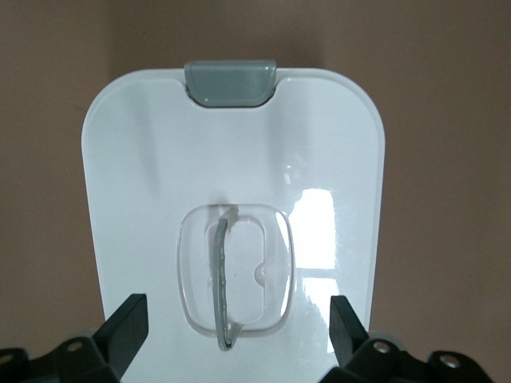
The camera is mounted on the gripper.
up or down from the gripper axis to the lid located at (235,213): Up.
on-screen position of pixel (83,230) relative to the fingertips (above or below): Above.
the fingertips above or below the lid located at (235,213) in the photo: Below.
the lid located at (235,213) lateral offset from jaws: 8 mm to the left.
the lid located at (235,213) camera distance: 247 mm.
